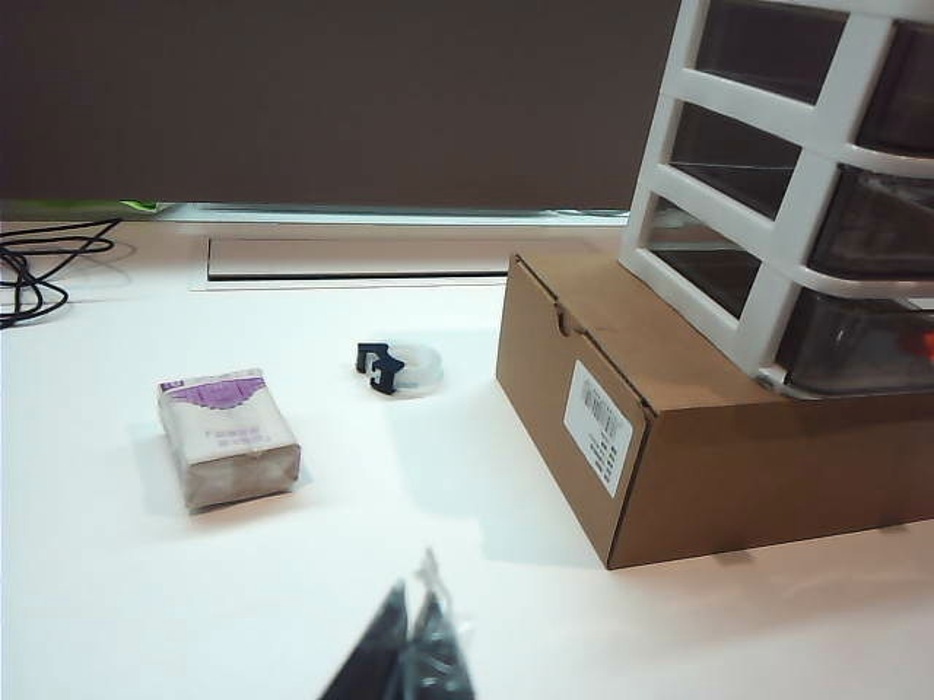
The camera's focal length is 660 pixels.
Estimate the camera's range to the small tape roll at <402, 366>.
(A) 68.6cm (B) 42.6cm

(B) 42.6cm

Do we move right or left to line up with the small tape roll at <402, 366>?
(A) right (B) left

(B) left

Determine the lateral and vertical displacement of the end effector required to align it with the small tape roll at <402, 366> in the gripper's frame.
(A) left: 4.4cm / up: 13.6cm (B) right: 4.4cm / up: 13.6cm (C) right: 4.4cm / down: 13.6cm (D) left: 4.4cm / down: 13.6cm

(D) left: 4.4cm / down: 13.6cm

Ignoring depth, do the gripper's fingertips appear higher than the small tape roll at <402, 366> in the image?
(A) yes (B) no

(B) no

